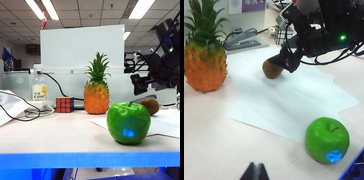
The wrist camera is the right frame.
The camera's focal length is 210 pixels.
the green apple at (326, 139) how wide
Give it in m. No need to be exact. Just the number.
0.08
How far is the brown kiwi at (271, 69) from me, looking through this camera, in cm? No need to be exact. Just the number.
58
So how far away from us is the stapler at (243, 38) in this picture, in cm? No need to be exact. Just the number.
73
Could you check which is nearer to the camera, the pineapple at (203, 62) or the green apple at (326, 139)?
green apple
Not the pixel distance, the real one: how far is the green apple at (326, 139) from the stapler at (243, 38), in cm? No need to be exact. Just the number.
49
